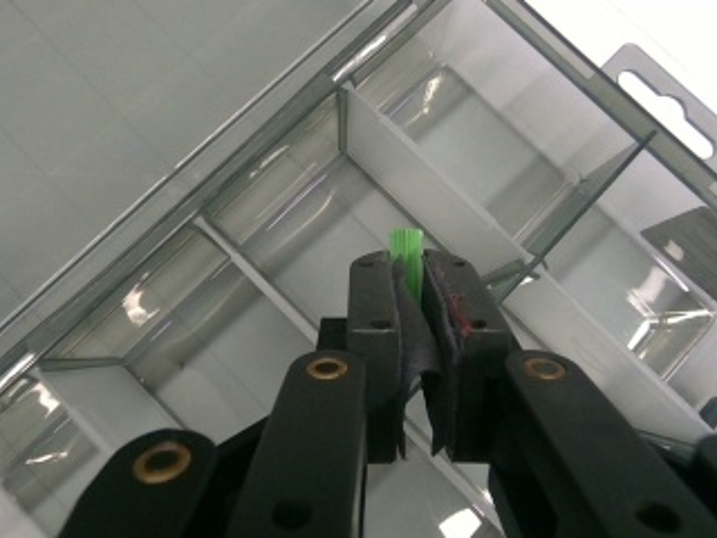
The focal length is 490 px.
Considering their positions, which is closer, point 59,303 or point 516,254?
point 516,254

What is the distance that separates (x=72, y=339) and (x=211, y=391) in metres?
0.045

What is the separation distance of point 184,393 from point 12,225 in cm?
7.5

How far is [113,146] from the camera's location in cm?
15.5

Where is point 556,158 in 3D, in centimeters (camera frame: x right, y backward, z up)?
(6.6, -16.2, 3.7)

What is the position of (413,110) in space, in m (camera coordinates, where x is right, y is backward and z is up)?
(0.018, -0.162, 0.053)

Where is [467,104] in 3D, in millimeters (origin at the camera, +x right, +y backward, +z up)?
(37, -163, 55)

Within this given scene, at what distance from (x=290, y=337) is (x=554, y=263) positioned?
87 mm

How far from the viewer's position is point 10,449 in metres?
0.141

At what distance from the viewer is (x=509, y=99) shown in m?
0.165

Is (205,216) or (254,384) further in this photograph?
(254,384)

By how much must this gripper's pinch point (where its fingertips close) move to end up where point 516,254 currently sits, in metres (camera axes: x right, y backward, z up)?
(0.028, -0.002, 0.011)

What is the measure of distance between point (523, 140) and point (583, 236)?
0.038m

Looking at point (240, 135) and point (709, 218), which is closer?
point (709, 218)

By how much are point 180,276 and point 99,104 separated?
6.3cm

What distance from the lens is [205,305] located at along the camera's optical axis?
149mm

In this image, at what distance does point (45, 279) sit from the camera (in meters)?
0.147

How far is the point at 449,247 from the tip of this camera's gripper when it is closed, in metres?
0.046

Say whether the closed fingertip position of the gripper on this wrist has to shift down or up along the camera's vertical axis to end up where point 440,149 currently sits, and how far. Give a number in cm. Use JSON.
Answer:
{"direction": "up", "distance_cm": 4.7}

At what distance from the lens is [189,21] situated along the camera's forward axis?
16.3cm

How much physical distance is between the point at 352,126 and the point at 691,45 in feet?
0.432

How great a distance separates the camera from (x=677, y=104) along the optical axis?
0.133 m

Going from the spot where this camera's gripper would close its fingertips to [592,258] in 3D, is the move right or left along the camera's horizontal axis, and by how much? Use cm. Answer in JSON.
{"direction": "right", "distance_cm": 6.6}

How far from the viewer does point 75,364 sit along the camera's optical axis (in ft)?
0.391

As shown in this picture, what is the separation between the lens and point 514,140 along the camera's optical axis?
16.2 cm
